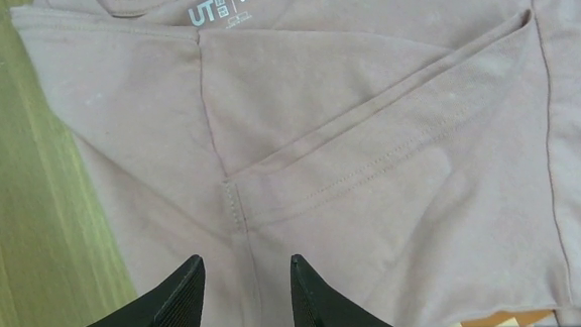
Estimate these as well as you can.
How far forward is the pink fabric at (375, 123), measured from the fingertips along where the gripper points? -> Roughly 7.1 cm.
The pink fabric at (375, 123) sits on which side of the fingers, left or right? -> For the pink fabric at (375, 123), it's right.
